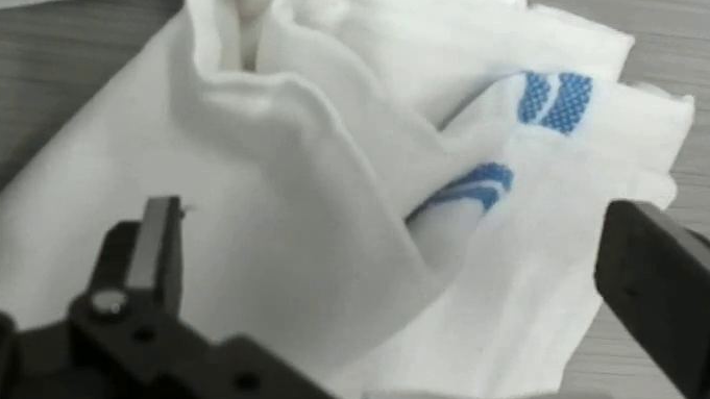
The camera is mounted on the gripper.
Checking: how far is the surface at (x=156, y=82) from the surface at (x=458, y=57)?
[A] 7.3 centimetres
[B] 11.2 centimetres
[A]

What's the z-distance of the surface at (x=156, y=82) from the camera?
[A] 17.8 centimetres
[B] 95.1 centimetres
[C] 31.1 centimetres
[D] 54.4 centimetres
[A]

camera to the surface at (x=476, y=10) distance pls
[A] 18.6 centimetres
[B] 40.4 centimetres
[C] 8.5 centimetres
[A]

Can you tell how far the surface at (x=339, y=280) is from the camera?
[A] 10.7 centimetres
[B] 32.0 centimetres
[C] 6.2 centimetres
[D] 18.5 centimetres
[D]

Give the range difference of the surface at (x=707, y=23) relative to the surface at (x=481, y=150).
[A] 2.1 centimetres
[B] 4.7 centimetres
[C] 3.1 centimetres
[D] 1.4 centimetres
[B]

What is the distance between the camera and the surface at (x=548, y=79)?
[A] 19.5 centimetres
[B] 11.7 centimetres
[A]

